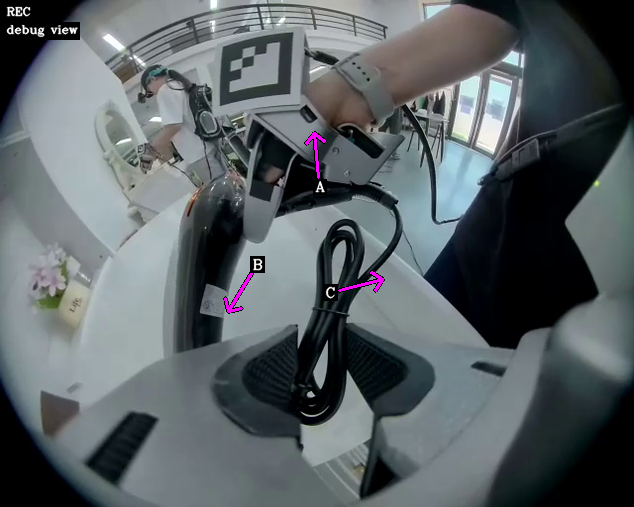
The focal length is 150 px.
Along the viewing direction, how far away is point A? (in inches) Around 3.3 inches.
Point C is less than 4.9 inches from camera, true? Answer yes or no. No.
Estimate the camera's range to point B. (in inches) Around 9.7 inches.
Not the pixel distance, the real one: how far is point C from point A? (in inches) Around 6.9 inches.
